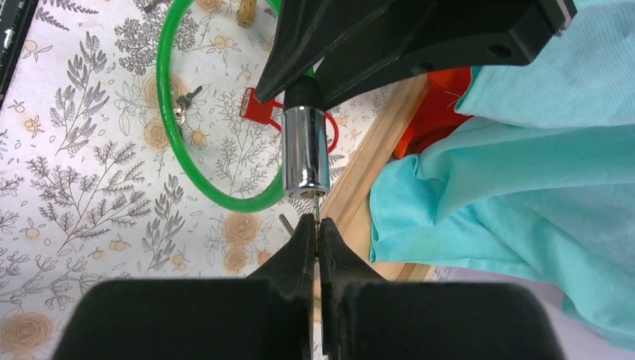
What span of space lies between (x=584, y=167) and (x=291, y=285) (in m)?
0.269

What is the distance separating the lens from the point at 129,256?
1.095 feet

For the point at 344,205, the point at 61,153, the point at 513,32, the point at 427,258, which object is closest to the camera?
the point at 513,32

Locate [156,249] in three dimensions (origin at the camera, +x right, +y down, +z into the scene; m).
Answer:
(-0.177, 0.071, 0.346)

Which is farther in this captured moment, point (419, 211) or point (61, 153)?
point (419, 211)

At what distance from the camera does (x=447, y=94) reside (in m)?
0.482

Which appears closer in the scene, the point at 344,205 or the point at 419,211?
the point at 344,205

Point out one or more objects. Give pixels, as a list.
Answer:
- red tag (257,109)
- thin key (317,211)

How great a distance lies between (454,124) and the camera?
1.587 feet

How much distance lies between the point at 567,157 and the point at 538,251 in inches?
9.81

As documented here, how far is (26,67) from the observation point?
0.863ft

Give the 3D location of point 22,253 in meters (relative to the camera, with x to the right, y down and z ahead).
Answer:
(-0.266, 0.063, 0.286)

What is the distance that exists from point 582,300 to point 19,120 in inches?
24.85

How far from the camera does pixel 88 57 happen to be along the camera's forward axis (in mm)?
283

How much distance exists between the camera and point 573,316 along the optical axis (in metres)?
0.445

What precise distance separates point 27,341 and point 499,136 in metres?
0.479

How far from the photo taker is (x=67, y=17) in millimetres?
270

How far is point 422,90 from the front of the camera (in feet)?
1.448
